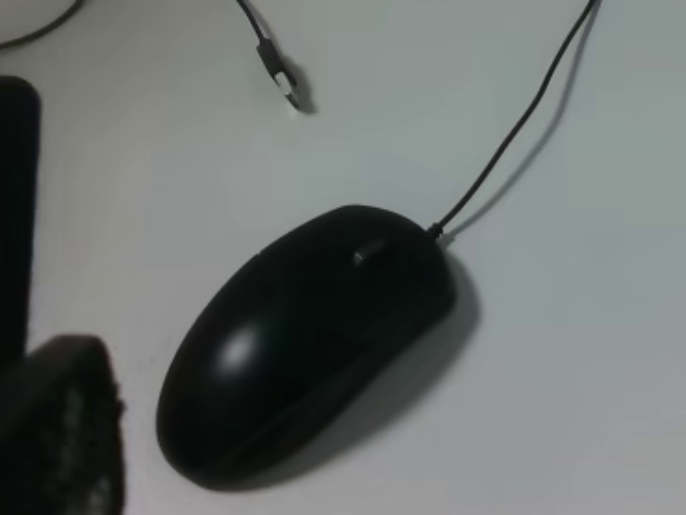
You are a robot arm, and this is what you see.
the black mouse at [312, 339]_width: 0.06 meters
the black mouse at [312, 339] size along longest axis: 0.11 meters
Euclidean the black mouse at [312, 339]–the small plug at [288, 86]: 0.14 meters
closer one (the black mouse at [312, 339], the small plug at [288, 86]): the black mouse
